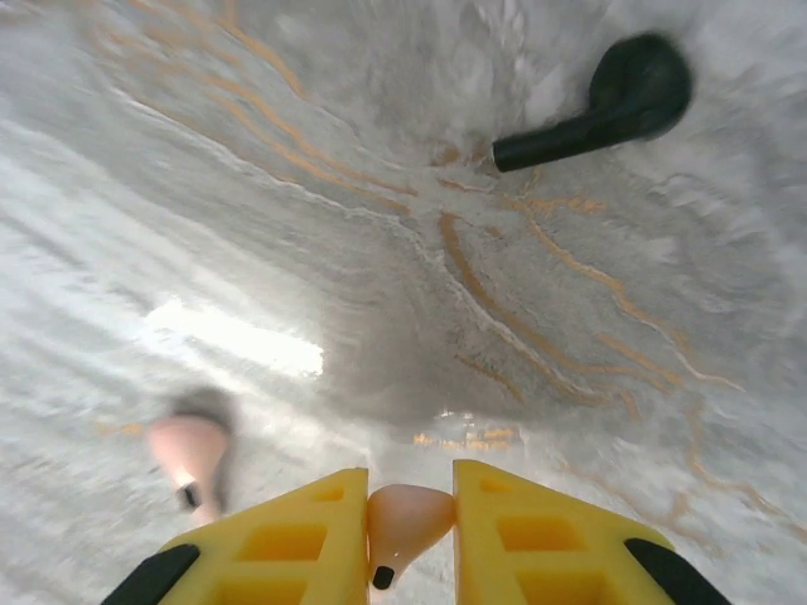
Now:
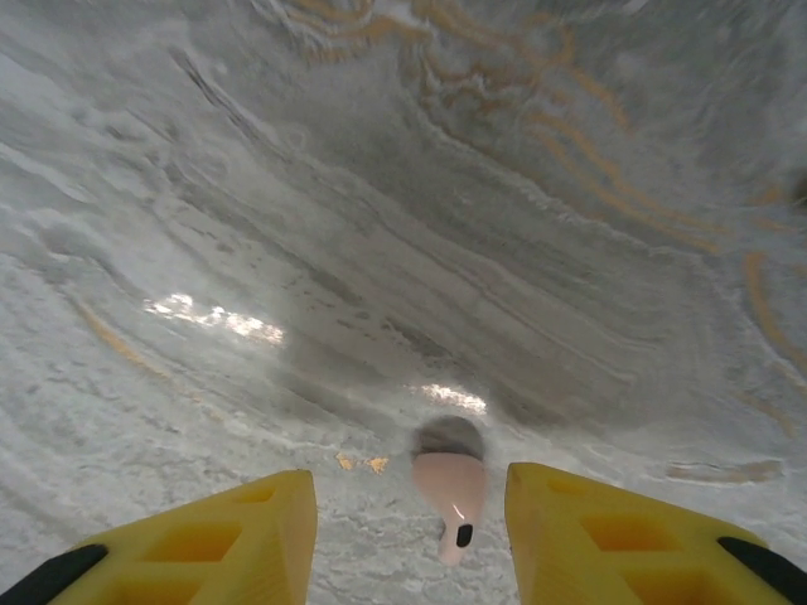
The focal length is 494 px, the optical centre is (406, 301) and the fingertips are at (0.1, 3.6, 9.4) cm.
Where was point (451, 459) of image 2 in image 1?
[188, 423]
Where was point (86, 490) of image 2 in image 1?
out of view
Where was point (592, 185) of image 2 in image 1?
[278, 146]
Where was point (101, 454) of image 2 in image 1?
out of view
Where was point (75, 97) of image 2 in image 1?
out of view
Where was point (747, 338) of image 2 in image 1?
[459, 301]
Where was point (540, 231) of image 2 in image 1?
[241, 195]
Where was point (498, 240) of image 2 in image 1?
[200, 203]
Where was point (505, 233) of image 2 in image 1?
[207, 197]
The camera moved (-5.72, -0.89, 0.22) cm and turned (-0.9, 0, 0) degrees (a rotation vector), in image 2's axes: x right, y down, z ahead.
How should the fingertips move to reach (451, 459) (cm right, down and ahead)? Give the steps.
Same point in image 1: (188, 423)
Lens distortion: small
Without the rotation = (188, 423) rotated by (0.9, 0, 0) degrees = (189, 415)
Parallax in x = 189 − 451 = -262 px
Pixels from centre = 189 − 406 = -217 px
Depth = (focal length × move right − pixels from centre × move ahead) ÷ parallax = (494 × (-5.72) − (-217) × 0.22) ÷ (-262) = (-2825.68 − (-47.74)) ÷ (-262) = -2777.94 ÷ (-262) = 10.6 cm
Right of the camera = (x − centre x) × depth ÷ focal length = (451 − 406) × 10.6 ÷ 494 = 1.0 cm
Down from the camera = (y − centre y) × depth ÷ focal length = (459 − 301) × 10.6 ÷ 494 = 3.4 cm
From the fingertips = (right, down, depth) − fingertips = (1.0, 3.4, 10.6) − (0.1, 3.6, 9.4) = (0.9, -0.2, 1.2) cm
If I closed now, would that point be between the fingertips? maybe
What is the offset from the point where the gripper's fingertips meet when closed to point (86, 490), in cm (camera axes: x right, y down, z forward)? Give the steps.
Same point in image 1: out of view, so can't triangulate
Depth ≈ 12.1 cm
Right of the camera = (x − centre x) × depth ÷ focal length = (86 − 406) × 12.1 ÷ 494 = -7.8 cm
Down from the camera = (y − centre y) × depth ÷ focal length = (490 − 301) × 12.1 ÷ 494 = 4.6 cm
From the fingertips = (right, down, depth) − fingertips = (-7.8, 4.6, 12.1) − (0.1, 3.6, 9.4) = (-7.9, 1.0, 2.7) cm
If I closed now, would that point be between the fingertips? no
